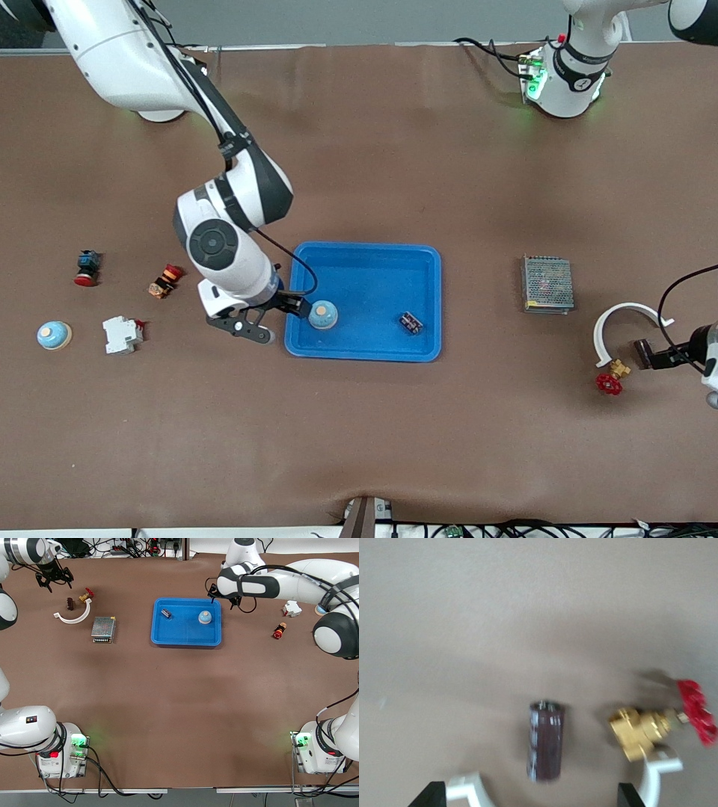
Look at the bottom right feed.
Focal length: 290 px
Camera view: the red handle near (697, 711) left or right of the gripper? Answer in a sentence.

To bring the tool in line with the red handle near (697, 711), nudge it right.

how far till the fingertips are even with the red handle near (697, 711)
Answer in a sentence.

Ignoring sideways offset, the red handle near (697, 711) is ahead of the fingertips along the tool axis by 39 mm.

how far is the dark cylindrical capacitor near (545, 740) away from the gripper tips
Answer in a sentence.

The Euclidean distance from the gripper fingertips to the dark cylindrical capacitor near (545, 740) is 69 mm.

